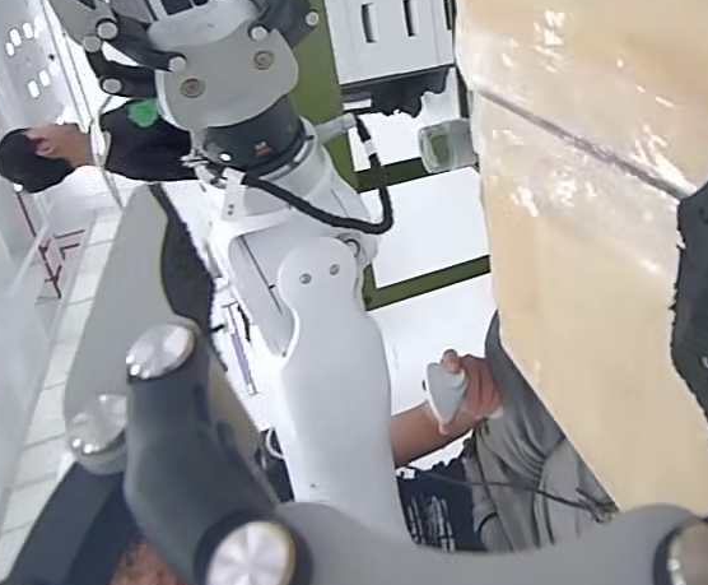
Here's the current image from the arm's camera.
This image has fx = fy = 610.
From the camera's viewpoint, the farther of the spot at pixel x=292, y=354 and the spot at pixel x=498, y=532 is the spot at pixel x=498, y=532.
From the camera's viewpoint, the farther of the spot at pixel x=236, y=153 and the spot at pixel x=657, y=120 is the spot at pixel x=236, y=153.
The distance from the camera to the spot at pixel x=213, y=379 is 9cm.
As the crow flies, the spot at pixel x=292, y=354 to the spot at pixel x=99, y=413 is 34cm.
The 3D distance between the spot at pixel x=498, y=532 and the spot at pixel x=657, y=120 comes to 83cm.
